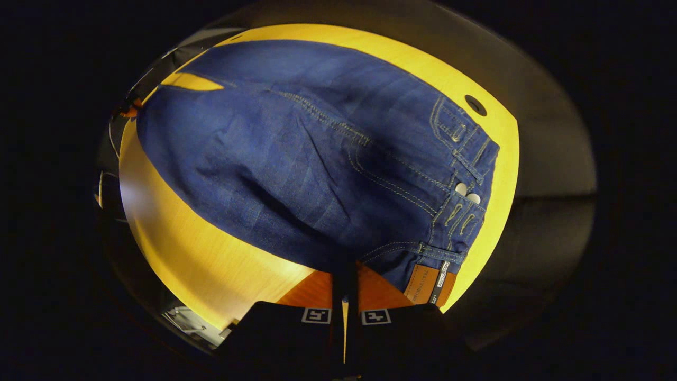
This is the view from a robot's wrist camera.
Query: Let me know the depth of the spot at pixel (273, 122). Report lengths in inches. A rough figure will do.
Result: 5
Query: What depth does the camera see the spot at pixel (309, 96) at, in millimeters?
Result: 143
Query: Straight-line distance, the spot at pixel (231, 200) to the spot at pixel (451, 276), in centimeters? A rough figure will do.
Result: 22
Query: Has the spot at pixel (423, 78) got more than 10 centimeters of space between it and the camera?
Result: Yes
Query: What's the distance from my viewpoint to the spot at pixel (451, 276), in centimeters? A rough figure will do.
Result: 12
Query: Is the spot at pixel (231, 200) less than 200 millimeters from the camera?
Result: Yes
